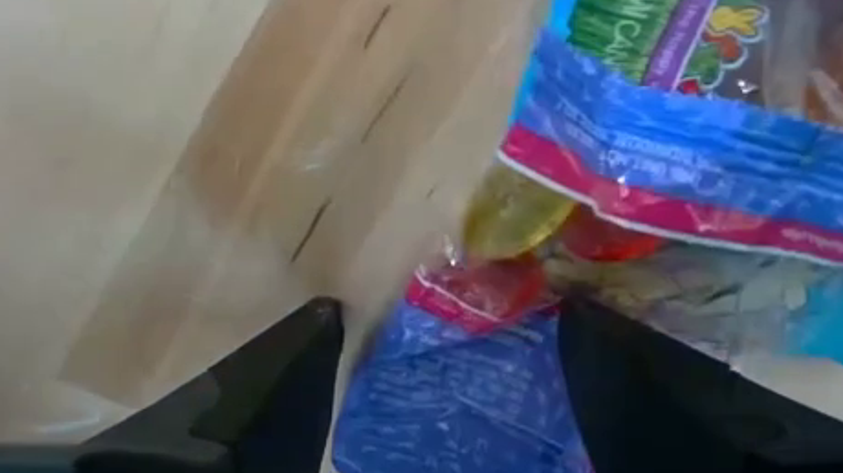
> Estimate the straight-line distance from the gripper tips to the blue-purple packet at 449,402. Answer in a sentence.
The blue-purple packet at 449,402 sits 0.018 m from the gripper's fingertips.
